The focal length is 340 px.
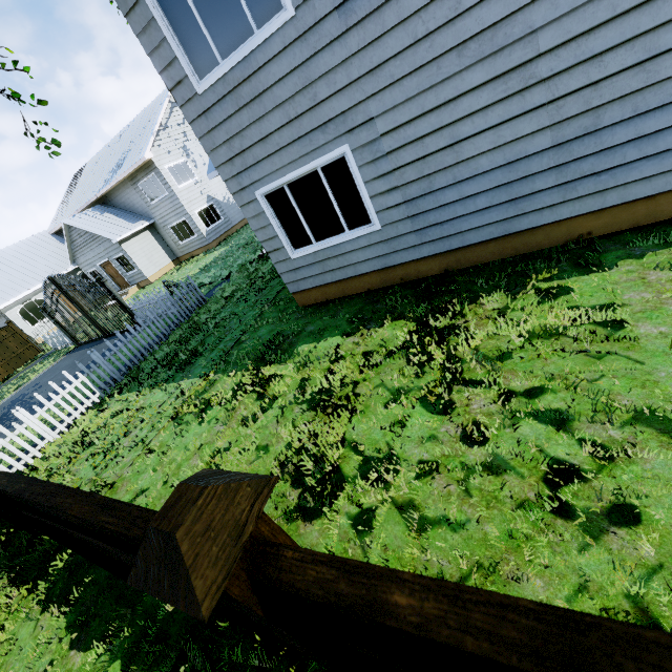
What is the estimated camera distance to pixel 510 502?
2.62 m

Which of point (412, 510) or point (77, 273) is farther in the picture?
point (77, 273)

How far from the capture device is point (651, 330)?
326cm

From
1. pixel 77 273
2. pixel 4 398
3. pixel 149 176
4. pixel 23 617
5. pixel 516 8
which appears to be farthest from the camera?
pixel 77 273

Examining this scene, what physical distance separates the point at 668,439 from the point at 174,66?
7547 millimetres

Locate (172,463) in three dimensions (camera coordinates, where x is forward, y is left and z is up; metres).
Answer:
(4.89, 2.37, -1.86)

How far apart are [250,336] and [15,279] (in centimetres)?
2675

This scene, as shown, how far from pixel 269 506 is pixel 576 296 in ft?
14.2

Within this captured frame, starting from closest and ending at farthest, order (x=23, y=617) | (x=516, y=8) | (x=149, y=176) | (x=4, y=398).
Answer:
(x=516, y=8), (x=23, y=617), (x=4, y=398), (x=149, y=176)

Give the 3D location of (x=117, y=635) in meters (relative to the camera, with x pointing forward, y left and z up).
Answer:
(3.23, 2.10, -2.88)

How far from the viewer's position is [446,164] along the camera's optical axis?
4.80 metres

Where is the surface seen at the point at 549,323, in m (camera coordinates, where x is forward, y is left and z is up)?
(3.76, -2.39, 0.13)

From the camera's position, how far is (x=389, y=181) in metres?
5.21

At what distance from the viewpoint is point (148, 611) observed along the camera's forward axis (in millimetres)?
3285

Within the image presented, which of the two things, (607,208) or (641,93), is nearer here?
(641,93)

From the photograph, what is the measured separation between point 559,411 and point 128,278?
27101mm

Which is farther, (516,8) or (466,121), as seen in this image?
(466,121)

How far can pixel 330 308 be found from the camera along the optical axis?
6.97 meters

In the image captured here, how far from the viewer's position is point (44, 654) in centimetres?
343

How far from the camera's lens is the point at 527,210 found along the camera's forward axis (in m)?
4.81

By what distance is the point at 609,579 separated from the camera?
6.73 feet

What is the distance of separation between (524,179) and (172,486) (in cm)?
643

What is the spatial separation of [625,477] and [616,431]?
1.33 feet
